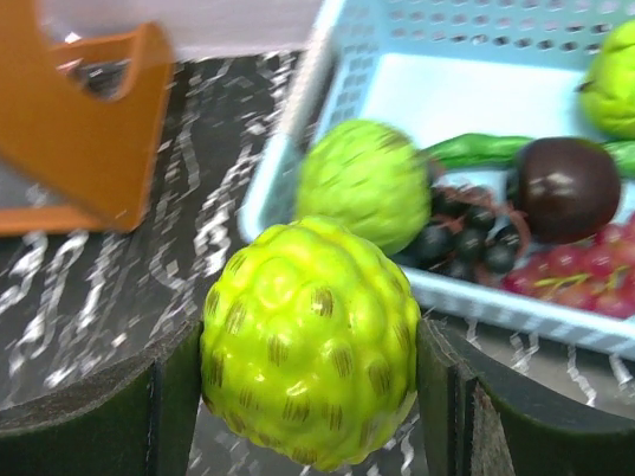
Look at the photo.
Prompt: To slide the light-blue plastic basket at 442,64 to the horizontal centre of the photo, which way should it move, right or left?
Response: Left

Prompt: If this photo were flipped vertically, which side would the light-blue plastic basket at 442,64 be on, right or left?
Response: Right

